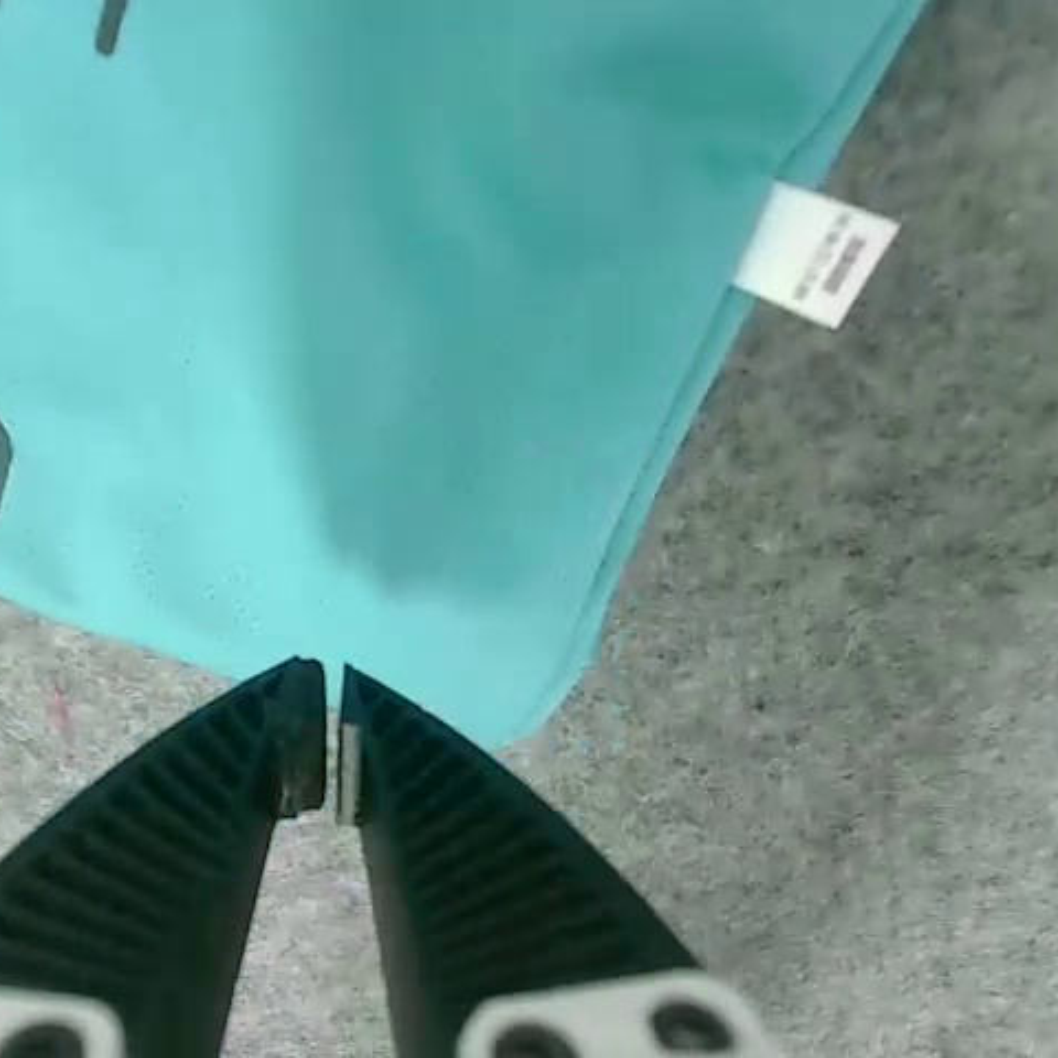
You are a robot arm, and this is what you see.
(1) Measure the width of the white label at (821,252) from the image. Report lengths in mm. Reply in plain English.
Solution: The real width of the white label at (821,252) is roughly 17 millimetres.
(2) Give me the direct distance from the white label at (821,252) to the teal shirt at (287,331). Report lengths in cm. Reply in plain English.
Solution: The real-world distance between the white label at (821,252) and the teal shirt at (287,331) is approximately 7.9 centimetres.
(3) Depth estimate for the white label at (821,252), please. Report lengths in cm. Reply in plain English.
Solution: Measured from the camera, the white label at (821,252) is 14.4 centimetres away.
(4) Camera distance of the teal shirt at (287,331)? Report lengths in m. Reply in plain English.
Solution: The camera is separated from the teal shirt at (287,331) by 0.154 metres.
